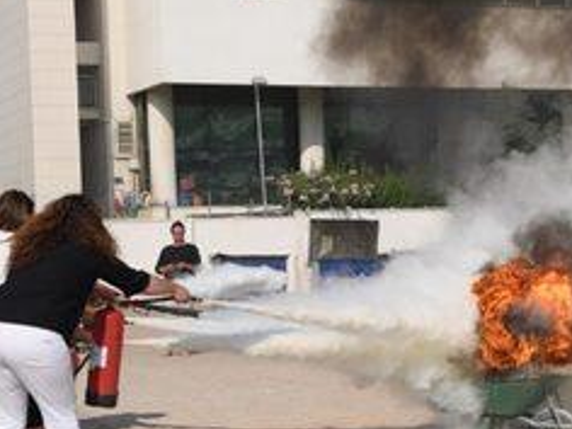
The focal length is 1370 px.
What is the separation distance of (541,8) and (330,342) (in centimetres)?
1829

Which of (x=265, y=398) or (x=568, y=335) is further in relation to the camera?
(x=265, y=398)

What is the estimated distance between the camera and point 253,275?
32.9 ft

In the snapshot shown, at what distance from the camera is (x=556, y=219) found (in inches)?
354

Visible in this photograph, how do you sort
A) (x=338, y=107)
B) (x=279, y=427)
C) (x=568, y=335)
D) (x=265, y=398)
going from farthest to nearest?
(x=338, y=107) → (x=265, y=398) → (x=279, y=427) → (x=568, y=335)

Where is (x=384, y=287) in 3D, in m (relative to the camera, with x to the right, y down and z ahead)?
(0.64, 0.48, 8.94)

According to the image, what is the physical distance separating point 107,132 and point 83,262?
3656 centimetres

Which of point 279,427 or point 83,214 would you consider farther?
point 279,427

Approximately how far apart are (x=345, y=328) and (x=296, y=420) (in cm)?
258

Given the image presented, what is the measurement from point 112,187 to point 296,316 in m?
34.4

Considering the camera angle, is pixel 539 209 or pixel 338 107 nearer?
pixel 539 209

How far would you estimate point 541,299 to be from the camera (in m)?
8.66

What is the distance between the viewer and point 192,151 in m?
40.2

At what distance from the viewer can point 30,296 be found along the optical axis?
694 centimetres

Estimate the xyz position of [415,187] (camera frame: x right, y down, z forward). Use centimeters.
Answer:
(319, -65, 3376)

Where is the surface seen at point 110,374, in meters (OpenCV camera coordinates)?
(-1.03, 0.94, 7.97)

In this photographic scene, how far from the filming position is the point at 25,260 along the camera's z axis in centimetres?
712

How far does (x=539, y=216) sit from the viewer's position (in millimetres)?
9053

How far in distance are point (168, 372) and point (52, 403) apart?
855 centimetres

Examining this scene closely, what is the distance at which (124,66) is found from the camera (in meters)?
42.0

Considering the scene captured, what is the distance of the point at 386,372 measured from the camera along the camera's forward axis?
8.86 m

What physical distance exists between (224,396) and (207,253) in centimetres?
1903

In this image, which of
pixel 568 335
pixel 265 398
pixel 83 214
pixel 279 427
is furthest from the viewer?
pixel 265 398
